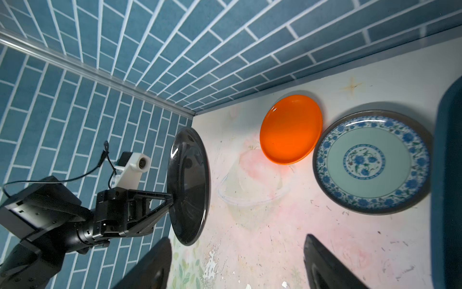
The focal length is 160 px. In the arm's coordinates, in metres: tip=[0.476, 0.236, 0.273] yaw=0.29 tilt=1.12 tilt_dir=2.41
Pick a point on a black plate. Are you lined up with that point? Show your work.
Black plate: pixel (189, 185)
Going straight down, the gripper lands at: (352, 232)
Error right in the image ≈ -0.141 m
Error up in the image ≈ 0.061 m
Image right, in the arm's axes = (cos(yaw), sin(yaw)) = (cos(0.29), sin(0.29)) = (0.958, 0.286)
Image up, in the arm's axes = (-sin(yaw), cos(yaw)) = (-0.286, 0.958)
Move = error right · image right + error up · image up = -0.141 · (0.958, 0.286) + 0.061 · (-0.286, 0.958) = (-0.153, 0.018) m
Target = tip + move = (0.476, 0.236) + (-0.153, 0.018) = (0.323, 0.254) m
Length of the move = √((-0.153)² + 0.018²) = 0.154 m
Lined up (within 0.02 m)? 0.154 ≥ 0.02, so no
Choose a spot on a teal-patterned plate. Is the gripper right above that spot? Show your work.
Teal-patterned plate: pixel (370, 160)
Going straight down, the gripper lands at: (352, 232)
Error right in the image ≈ 0.051 m
Error up in the image ≈ 0.097 m
Image right, in the arm's axes = (cos(yaw), sin(yaw)) = (cos(0.29), sin(0.29)) = (0.958, 0.286)
Image up, in the arm's axes = (-sin(yaw), cos(yaw)) = (-0.286, 0.958)
Move = error right · image right + error up · image up = 0.051 · (0.958, 0.286) + 0.097 · (-0.286, 0.958) = (0.021, 0.108) m
Target = tip + move = (0.476, 0.236) + (0.021, 0.108) = (0.497, 0.344) m
Length of the move = √(0.021² + 0.108²) = 0.110 m
Lined up (within 0.02 m)? 0.110 ≥ 0.02, so no
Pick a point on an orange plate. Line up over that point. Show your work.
Orange plate: pixel (291, 129)
Going straight down, the gripper lands at: (352, 232)
Error right in the image ≈ -0.066 m
Error up in the image ≈ 0.198 m
Image right, in the arm's axes = (cos(yaw), sin(yaw)) = (cos(0.29), sin(0.29)) = (0.958, 0.286)
Image up, in the arm's axes = (-sin(yaw), cos(yaw)) = (-0.286, 0.958)
Move = error right · image right + error up · image up = -0.066 · (0.958, 0.286) + 0.198 · (-0.286, 0.958) = (-0.120, 0.171) m
Target = tip + move = (0.476, 0.236) + (-0.120, 0.171) = (0.356, 0.407) m
Length of the move = √((-0.120)² + 0.171²) = 0.209 m
Already lined up (within 0.02 m)? 0.209 ≥ 0.02, so no
